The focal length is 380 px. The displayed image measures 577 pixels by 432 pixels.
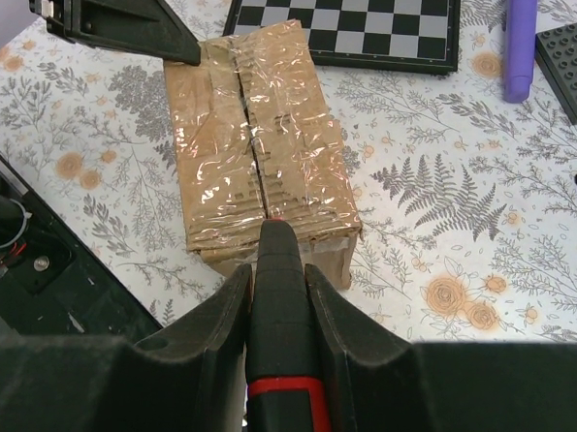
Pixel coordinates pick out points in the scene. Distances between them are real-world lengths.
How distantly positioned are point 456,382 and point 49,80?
26.92 inches

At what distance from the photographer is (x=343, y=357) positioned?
6.4cm

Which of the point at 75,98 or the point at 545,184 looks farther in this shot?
the point at 75,98

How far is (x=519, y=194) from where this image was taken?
0.45 metres

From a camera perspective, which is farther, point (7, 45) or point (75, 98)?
point (7, 45)

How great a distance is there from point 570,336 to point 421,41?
0.39m

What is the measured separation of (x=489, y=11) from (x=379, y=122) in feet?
0.77

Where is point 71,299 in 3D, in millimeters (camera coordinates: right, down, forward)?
(-262, 101, 450)

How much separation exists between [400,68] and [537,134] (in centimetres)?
18.7

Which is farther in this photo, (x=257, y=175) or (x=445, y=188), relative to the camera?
(x=445, y=188)

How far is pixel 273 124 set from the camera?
0.814 ft

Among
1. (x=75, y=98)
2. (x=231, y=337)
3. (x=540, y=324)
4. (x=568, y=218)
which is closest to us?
(x=231, y=337)

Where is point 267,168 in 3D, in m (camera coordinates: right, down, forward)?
(-0.013, -0.030, 0.238)

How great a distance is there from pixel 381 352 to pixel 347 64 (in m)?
0.50

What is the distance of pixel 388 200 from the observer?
1.496 ft

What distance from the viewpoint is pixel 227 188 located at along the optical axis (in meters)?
0.24

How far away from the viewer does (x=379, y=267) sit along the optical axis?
1.413ft

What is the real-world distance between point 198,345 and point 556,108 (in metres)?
0.56

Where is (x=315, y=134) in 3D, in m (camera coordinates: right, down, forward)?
(0.017, -0.052, 0.243)

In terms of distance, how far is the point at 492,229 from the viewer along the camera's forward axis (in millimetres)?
434

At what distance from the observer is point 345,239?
235mm

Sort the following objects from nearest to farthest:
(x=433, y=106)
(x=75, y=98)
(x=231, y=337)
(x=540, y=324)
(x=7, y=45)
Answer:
(x=231, y=337)
(x=540, y=324)
(x=433, y=106)
(x=75, y=98)
(x=7, y=45)

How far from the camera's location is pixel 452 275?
0.42 m
